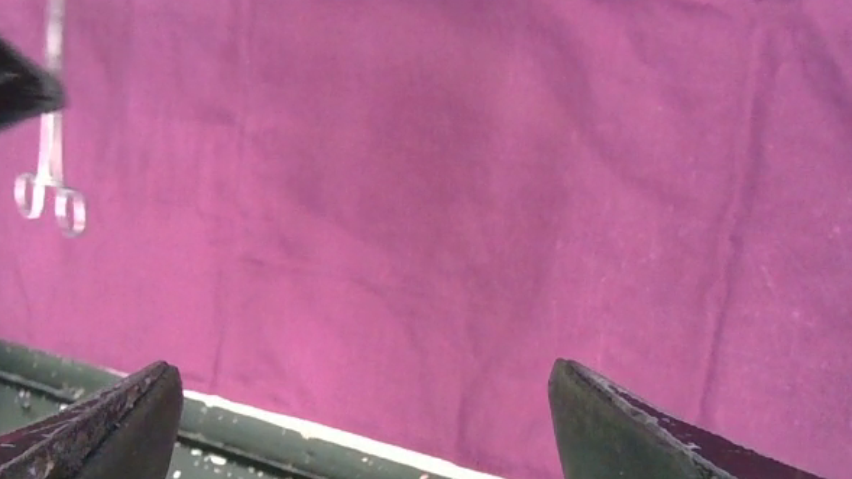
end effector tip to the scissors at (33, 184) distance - 17.2 inches
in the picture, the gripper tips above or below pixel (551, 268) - below
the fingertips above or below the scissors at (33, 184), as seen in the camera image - below
